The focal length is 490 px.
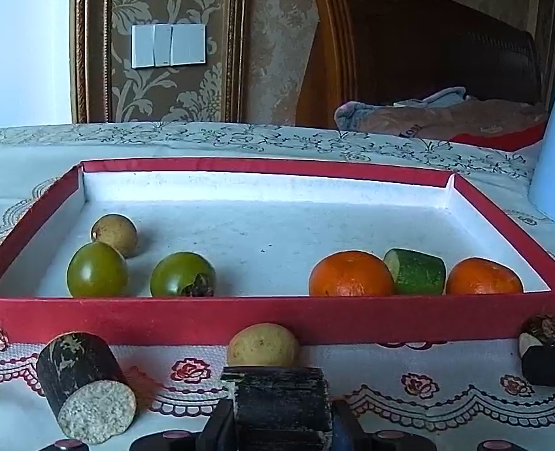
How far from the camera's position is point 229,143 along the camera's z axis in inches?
22.47

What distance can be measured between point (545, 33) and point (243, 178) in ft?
9.66

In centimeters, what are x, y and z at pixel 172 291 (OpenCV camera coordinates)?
(-5.1, 3.1, 23.2)

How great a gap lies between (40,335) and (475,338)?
0.740ft

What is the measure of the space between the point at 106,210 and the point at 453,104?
135.8 cm

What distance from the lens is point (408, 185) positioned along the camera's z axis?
15.95 inches

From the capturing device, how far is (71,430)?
16.1 centimetres

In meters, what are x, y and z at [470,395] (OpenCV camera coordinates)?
(0.091, 0.077, 0.207)

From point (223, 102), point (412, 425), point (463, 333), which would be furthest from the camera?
point (223, 102)

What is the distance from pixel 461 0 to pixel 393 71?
2.485ft

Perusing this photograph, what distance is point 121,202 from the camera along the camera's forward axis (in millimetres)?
380

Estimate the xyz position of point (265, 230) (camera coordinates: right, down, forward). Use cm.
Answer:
(-0.8, 0.3, 34.9)

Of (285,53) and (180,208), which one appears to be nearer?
(180,208)

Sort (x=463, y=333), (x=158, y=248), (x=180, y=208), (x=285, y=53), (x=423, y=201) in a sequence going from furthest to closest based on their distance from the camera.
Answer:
(x=285, y=53)
(x=423, y=201)
(x=180, y=208)
(x=158, y=248)
(x=463, y=333)

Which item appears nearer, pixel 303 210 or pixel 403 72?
pixel 303 210

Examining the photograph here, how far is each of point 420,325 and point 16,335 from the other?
0.20m

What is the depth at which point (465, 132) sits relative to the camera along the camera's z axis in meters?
1.22

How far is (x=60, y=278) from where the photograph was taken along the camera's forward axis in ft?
0.90

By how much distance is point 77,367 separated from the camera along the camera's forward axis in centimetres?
16.6

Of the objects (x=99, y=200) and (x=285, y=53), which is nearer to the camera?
(x=99, y=200)

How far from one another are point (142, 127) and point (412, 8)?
1191 millimetres

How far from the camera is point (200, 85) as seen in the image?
1.06 metres

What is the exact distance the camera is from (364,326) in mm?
231
